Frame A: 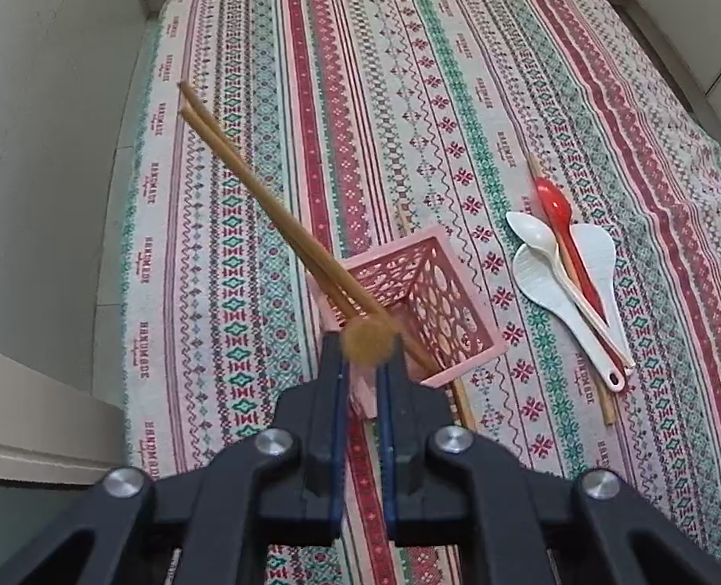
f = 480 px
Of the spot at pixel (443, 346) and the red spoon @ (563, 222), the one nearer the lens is the spot at pixel (443, 346).
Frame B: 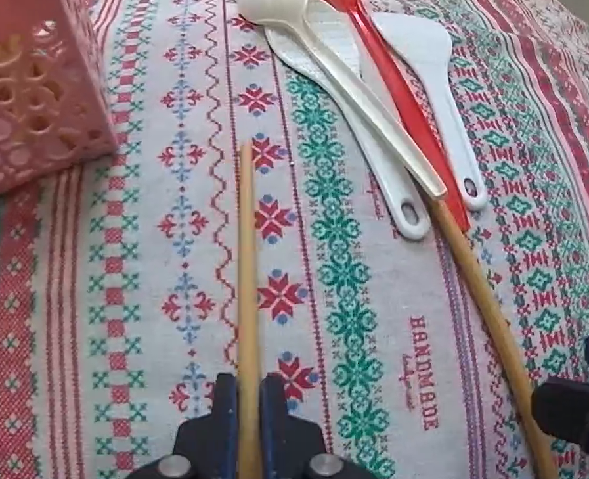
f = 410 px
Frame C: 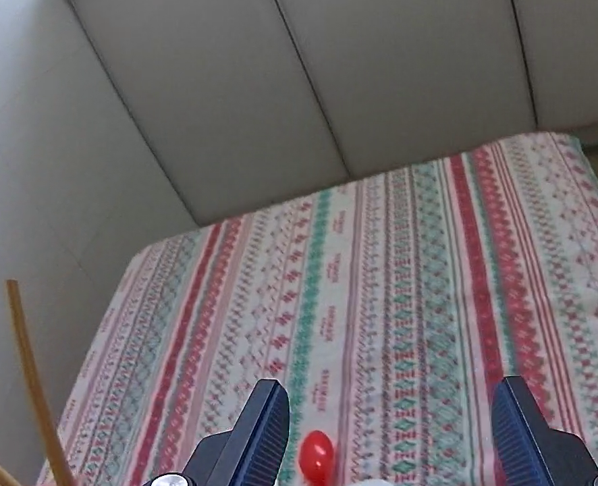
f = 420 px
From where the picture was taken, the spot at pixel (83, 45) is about 875 mm away.
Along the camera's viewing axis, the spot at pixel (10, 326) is 638 mm out.
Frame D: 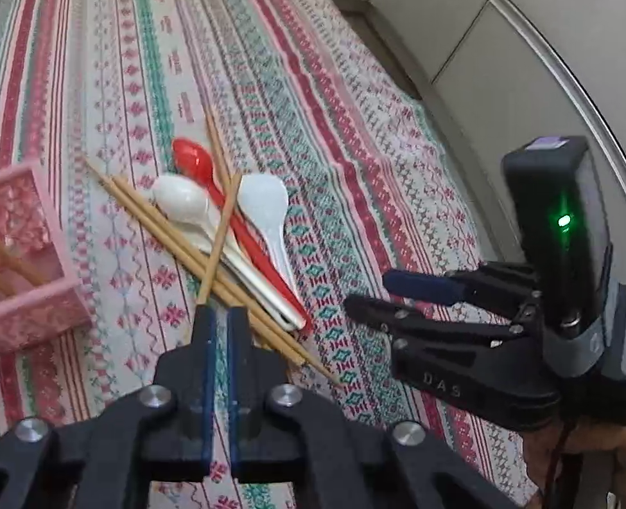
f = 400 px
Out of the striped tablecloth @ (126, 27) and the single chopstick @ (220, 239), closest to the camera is the single chopstick.
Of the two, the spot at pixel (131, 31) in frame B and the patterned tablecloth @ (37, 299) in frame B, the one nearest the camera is the patterned tablecloth @ (37, 299) in frame B.
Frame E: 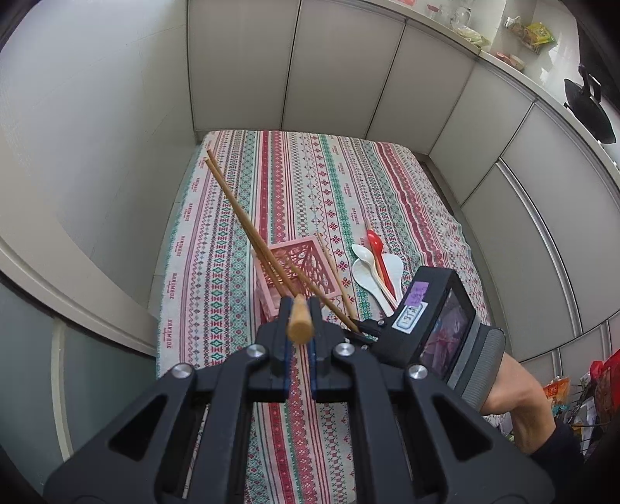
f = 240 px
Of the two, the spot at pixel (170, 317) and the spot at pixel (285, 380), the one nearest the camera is the spot at pixel (285, 380).
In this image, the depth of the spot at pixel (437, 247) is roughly 450 mm.
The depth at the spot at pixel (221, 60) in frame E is 651 mm.
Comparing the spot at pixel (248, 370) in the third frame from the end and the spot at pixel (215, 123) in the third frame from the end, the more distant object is the spot at pixel (215, 123) in the third frame from the end.
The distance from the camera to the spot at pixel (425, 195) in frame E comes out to 538 mm.
